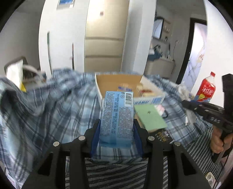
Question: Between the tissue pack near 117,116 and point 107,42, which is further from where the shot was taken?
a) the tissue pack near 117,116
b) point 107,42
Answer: b) point 107,42

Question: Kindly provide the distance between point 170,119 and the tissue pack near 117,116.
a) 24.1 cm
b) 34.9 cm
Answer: a) 24.1 cm

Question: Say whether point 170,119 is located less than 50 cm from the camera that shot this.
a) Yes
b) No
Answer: a) Yes

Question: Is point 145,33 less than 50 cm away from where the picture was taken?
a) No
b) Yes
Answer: a) No

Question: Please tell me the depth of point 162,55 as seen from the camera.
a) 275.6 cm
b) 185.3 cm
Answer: b) 185.3 cm

